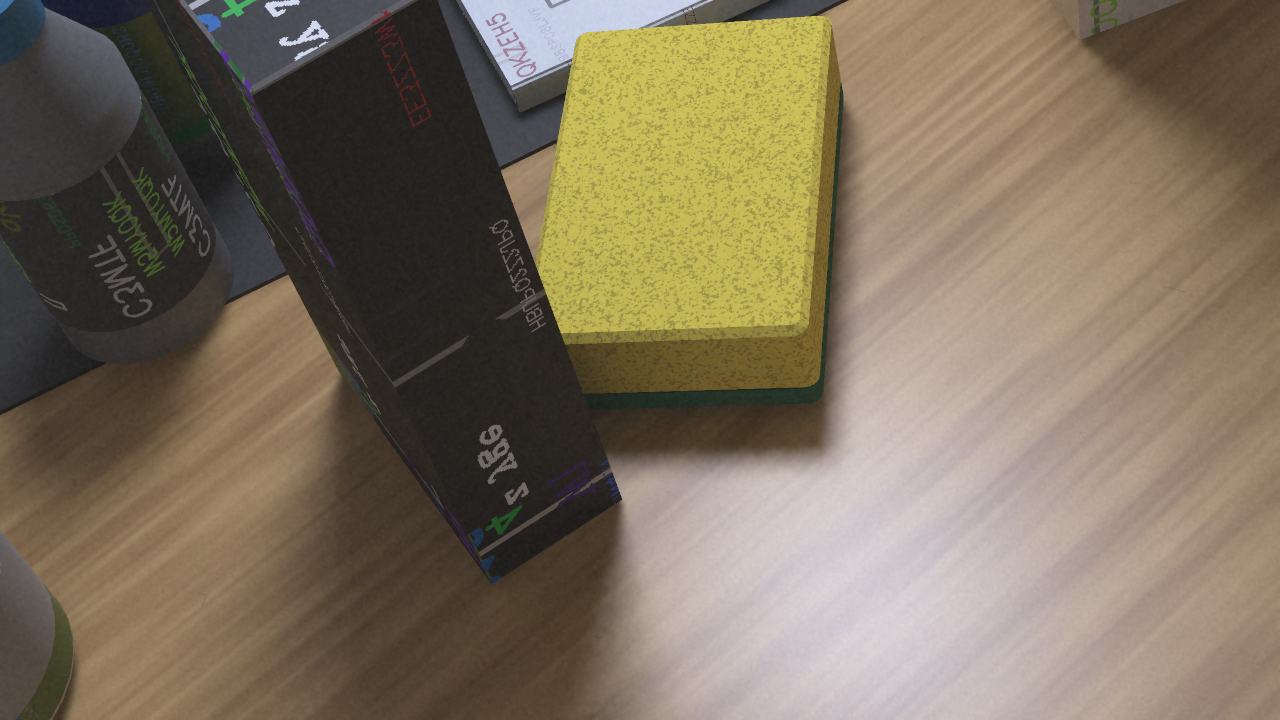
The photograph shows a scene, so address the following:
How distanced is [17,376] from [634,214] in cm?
18.9

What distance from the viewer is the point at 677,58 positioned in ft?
1.84

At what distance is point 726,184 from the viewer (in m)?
0.53

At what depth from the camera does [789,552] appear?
49.6 centimetres

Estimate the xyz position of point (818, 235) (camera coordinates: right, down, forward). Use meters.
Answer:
(0.046, -0.032, 0.521)

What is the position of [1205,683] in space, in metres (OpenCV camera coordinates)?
(0.126, 0.072, 0.453)

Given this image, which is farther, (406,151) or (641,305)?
(641,305)

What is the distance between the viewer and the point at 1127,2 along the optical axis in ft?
1.89

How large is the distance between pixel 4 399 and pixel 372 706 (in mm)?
161

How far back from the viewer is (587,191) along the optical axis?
0.54 m

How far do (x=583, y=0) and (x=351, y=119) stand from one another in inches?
9.39

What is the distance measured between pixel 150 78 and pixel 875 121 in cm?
20.9

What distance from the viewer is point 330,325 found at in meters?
0.50

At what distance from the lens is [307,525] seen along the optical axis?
20.87 inches

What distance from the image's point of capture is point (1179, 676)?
45.5cm

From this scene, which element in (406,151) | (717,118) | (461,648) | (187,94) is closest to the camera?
(406,151)

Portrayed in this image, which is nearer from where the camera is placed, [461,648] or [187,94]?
[461,648]

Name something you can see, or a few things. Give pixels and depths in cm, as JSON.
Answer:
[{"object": "sponge", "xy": [696, 213], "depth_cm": 52.5}]
